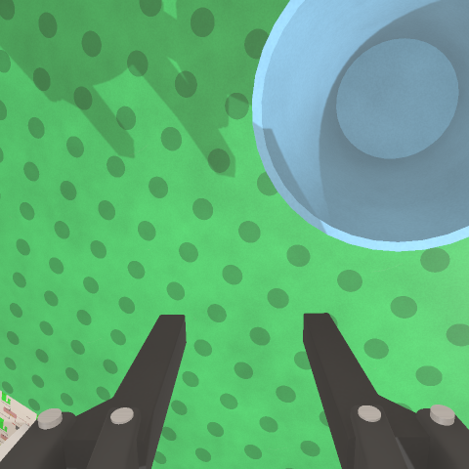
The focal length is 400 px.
sideways alignment to the cup at x=406, y=115: 74 millimeters to the right.
L/R of the surface at x=211, y=214 w.r.t. gripper: Left.
Wrist image vertical direction from the gripper's centerline for the cup at x=406, y=115: Up.
L/R offset from the jaws to the surface at x=140, y=273: 70 millimeters to the left.
the cup at x=406, y=115 camera distance: 180 millimeters.
gripper move toward the surface at x=17, y=193: 162 millimeters to the left, 27 millimeters up, 154 millimeters forward.
the surface at x=211, y=214 camera distance: 235 millimeters.
